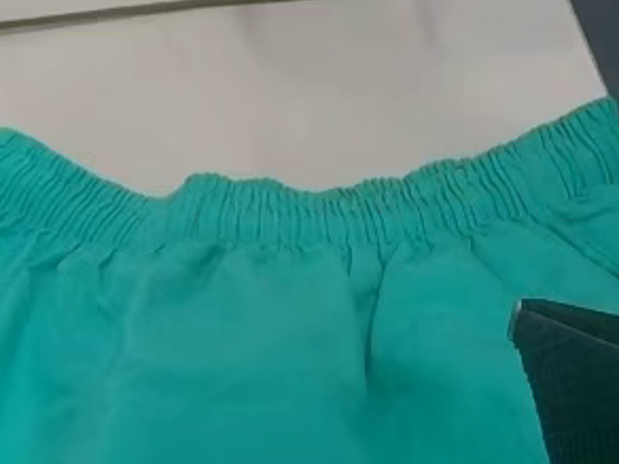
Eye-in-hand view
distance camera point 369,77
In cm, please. 33.8cm
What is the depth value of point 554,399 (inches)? 4.0in
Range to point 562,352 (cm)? 10.0cm
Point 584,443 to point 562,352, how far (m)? 0.010m
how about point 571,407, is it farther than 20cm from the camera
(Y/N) N
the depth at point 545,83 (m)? 0.320m
